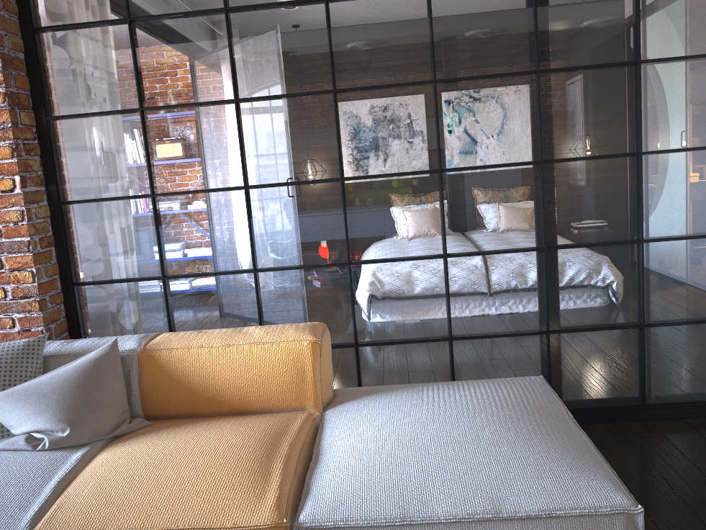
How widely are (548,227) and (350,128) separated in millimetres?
962

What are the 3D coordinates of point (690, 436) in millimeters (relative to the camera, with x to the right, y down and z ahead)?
(1421, 723, 2683)

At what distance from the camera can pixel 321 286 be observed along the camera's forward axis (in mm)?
2876

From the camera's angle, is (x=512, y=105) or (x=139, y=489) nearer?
(x=139, y=489)

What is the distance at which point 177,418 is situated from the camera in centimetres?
240

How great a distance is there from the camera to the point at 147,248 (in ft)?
9.49

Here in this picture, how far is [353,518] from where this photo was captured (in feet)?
5.35

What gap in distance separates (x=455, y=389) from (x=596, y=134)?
1.26 m

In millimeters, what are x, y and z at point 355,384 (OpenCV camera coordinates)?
(10, 549, 2935)

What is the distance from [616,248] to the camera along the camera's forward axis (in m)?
2.78

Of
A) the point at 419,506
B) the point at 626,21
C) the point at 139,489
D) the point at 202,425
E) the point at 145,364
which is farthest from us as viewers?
the point at 626,21

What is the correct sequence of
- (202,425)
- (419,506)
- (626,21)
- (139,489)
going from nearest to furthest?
(419,506) → (139,489) → (202,425) → (626,21)

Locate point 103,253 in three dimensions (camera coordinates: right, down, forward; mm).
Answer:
(-1135, -51, 2907)

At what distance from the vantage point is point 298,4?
106 inches

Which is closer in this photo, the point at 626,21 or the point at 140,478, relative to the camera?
the point at 140,478

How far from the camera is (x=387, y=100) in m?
2.74

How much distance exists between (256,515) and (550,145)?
193 centimetres

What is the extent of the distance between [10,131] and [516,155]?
2120mm

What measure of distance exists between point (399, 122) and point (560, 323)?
1.14m

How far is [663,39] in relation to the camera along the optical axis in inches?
104

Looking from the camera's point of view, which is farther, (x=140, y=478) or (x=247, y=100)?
(x=247, y=100)

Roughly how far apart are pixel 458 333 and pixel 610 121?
3.65 feet

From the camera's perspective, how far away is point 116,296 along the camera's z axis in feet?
9.63
